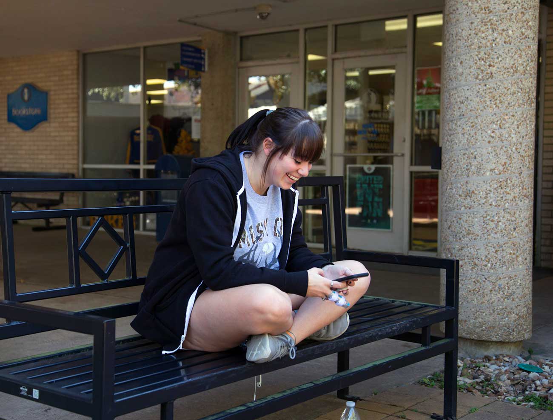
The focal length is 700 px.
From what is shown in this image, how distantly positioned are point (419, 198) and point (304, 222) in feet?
6.06

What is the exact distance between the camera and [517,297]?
14.8 ft

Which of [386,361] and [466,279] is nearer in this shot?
[386,361]

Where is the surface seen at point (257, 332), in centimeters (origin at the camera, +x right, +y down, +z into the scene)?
(-7, 43, 247)

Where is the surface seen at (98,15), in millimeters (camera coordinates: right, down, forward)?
(-2469, -2690, 9695)

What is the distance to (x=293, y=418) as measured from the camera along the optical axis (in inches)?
134

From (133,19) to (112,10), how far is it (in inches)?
25.9

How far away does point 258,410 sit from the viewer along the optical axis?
245cm

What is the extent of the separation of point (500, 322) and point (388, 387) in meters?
1.01

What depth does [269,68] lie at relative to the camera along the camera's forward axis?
1032 cm

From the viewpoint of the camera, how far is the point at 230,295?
2.51 m

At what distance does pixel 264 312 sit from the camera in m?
2.43

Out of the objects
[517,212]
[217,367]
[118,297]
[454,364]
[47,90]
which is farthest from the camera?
[47,90]

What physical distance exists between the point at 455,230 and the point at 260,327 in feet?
8.04

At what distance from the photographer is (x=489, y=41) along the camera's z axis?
4.46m

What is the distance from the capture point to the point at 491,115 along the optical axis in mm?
4449

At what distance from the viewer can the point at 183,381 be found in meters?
2.23

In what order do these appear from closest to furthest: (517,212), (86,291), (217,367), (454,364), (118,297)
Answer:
(217,367), (86,291), (454,364), (517,212), (118,297)

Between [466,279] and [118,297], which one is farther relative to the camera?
[118,297]

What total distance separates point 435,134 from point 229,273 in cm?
688

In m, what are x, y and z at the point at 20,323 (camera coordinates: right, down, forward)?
(-0.94, 0.42, 2.57)

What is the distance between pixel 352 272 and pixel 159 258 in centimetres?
79

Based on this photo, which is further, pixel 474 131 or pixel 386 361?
pixel 474 131
